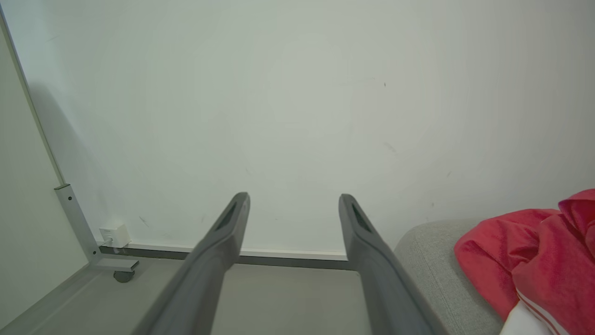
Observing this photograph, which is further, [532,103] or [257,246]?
[257,246]

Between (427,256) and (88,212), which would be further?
(88,212)

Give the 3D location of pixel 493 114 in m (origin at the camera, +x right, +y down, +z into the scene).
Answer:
(0.480, -0.175, 0.536)

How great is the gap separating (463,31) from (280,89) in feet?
1.455

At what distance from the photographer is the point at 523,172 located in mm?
572

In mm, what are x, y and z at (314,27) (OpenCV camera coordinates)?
(42, -381, 538)

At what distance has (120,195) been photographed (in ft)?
2.767

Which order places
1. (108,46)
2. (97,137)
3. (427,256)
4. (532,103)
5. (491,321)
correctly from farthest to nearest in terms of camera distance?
(97,137)
(108,46)
(532,103)
(427,256)
(491,321)

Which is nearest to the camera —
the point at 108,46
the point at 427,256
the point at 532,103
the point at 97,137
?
the point at 427,256

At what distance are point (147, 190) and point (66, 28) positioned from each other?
21.60 inches

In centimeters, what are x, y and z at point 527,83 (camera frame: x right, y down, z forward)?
(53.5, -23.8, 49.6)

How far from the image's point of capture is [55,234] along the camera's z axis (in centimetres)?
69.0

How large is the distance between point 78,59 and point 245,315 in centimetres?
94.4

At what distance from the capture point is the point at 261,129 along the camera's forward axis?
0.657m

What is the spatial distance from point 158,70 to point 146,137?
0.716ft

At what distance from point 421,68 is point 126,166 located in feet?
3.149

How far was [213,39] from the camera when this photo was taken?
587 mm

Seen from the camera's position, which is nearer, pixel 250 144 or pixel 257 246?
pixel 250 144

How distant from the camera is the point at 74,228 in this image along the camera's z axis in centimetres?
74.4

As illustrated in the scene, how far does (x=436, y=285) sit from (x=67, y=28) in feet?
3.739

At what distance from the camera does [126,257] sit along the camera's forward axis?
0.889 meters

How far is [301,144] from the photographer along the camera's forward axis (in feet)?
2.141

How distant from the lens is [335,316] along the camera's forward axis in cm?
63.8
